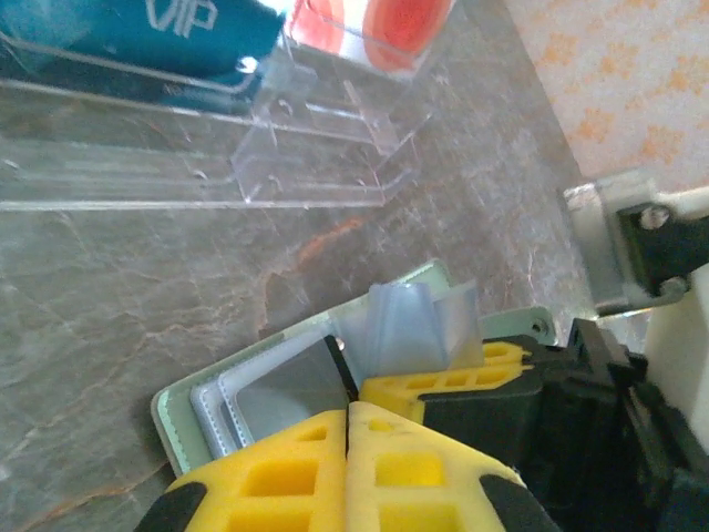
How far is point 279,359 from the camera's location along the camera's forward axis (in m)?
0.159

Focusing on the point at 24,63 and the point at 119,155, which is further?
the point at 119,155

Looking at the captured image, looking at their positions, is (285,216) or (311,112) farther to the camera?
(311,112)

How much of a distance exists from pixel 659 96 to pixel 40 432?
77.1 cm

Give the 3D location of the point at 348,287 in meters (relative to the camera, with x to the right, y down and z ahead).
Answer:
(0.000, 0.010, 0.212)

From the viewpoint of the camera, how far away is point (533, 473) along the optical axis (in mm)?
136

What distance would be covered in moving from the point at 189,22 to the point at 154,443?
0.418 feet

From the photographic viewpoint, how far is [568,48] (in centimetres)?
68.5

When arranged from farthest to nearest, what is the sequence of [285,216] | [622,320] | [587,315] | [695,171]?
1. [695,171]
2. [622,320]
3. [587,315]
4. [285,216]

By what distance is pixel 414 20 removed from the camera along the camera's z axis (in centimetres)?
20.2

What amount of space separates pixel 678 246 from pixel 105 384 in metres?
0.163

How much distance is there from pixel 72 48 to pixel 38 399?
3.74 inches

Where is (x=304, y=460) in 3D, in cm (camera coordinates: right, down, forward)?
(-0.7, 3.2, 7.1)

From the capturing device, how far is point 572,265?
1.504 feet

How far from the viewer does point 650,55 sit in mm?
613

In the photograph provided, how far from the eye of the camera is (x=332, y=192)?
22.9cm

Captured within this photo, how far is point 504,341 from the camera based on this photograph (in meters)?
0.175
